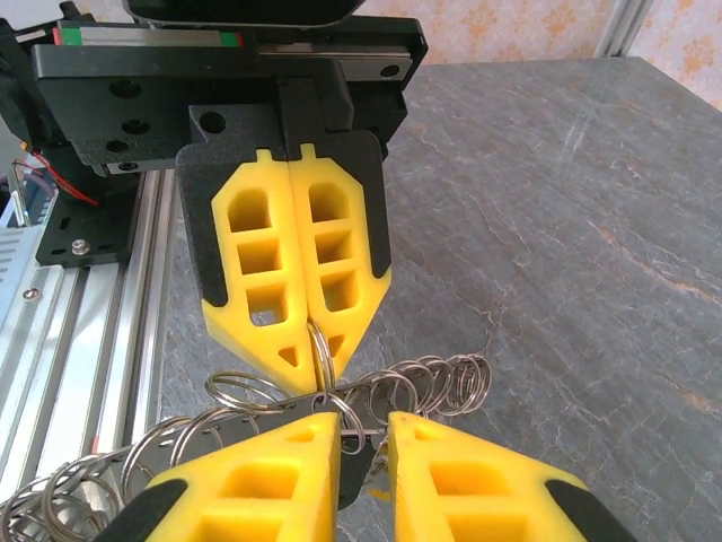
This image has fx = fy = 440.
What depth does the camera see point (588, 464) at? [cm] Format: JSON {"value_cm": 27.1}
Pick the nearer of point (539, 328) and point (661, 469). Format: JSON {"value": "point (661, 469)"}
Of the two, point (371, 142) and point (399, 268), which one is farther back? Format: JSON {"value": "point (399, 268)"}
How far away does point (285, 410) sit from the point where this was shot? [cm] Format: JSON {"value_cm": 11.5}
